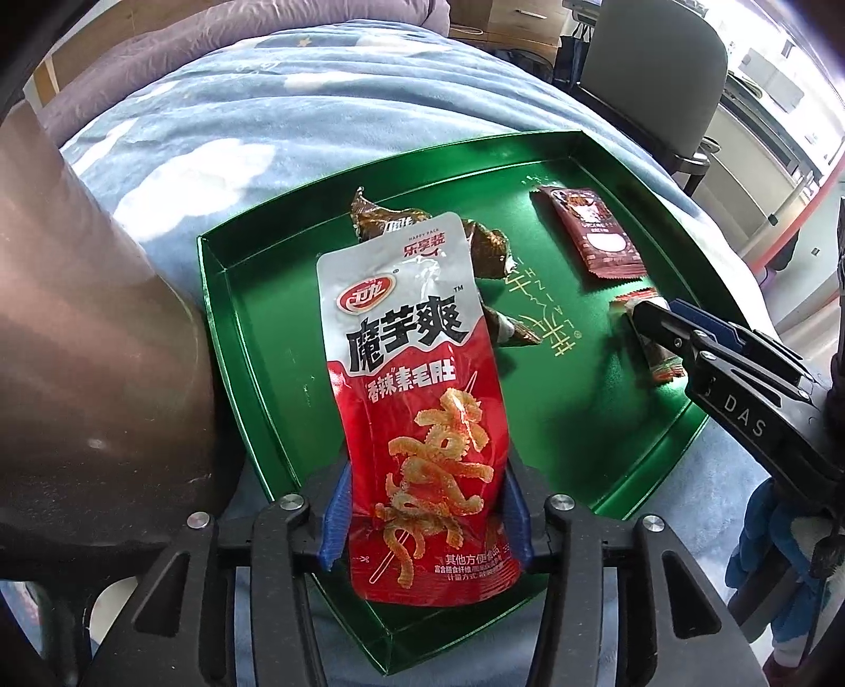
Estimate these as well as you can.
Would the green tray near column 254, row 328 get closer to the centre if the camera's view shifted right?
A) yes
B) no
B
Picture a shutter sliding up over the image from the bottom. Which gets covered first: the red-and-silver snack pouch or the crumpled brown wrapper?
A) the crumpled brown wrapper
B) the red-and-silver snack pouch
B
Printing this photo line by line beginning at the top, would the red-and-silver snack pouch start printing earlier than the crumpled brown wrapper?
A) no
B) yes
A
